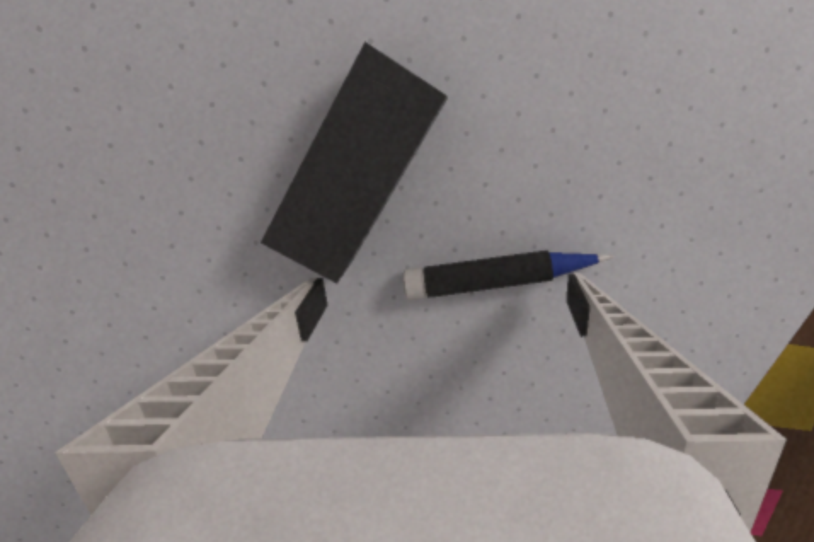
side-to-side offset of the surface at x=743, y=358 from fingertips
(Unit: inches) Answer in JSON. Positive means right.
=> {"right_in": 5}
Which vertical adjustment, up or down in the camera picture, aims the jaws straight at the surface at x=743, y=358? Answer in JSON.
=> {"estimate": "down"}
distance from fingertips to the block (inches)? Answer in JSON.
=> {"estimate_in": 2}
Say whether the arm needs to shift left or right to align with the marker. Answer in JSON.
=> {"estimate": "right"}
Looking through the wrist camera, do I go up or down to face the surface at x=521, y=316 head-on? Answer in JSON.
=> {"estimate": "down"}
left or right of the jaws: the surface at x=521, y=316
Answer in JSON.
=> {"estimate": "right"}
Checking: how far is the marker from my camera right now (inches)? Answer in JSON.
=> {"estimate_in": 7}
